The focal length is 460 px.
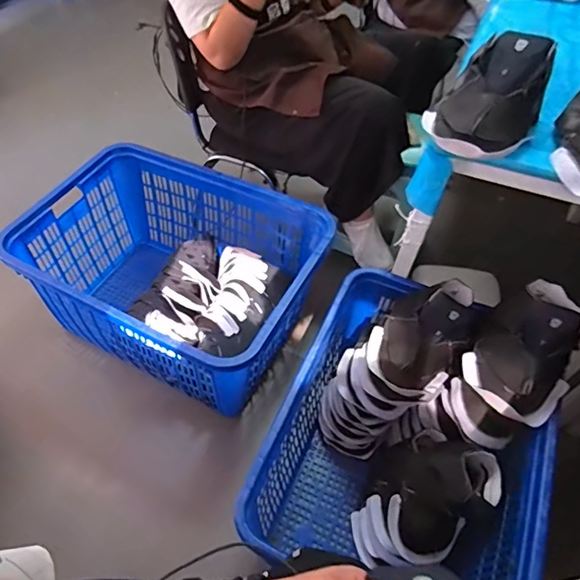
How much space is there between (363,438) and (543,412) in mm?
423

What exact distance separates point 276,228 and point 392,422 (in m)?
0.655

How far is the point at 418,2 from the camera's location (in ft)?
6.447

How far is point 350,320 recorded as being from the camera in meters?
1.294

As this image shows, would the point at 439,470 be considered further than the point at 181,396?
No

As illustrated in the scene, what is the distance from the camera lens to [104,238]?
156.4 cm

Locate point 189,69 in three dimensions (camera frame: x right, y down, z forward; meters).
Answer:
(-0.306, -0.652, 1.372)

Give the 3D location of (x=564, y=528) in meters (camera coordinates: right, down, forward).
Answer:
(0.710, 0.632, 1.277)

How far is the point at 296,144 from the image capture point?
1333 mm

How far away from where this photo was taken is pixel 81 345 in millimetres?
1503

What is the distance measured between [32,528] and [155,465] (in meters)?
0.363

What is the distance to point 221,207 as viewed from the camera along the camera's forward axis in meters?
1.494

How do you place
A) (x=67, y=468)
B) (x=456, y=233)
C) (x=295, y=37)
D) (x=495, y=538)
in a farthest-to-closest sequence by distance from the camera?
(x=456, y=233) > (x=295, y=37) > (x=67, y=468) > (x=495, y=538)

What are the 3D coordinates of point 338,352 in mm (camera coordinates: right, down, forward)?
(130, 182, 1318)

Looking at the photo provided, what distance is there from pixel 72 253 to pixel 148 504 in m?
0.838

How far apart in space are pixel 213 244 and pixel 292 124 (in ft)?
1.625

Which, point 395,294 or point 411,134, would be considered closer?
point 395,294

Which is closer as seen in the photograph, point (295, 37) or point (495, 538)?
point (495, 538)

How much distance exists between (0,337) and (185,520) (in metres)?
1.160

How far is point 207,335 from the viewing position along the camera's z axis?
131.3 cm

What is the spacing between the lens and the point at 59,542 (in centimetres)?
109.6

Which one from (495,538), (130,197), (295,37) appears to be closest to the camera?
(495,538)

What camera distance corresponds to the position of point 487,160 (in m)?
0.905
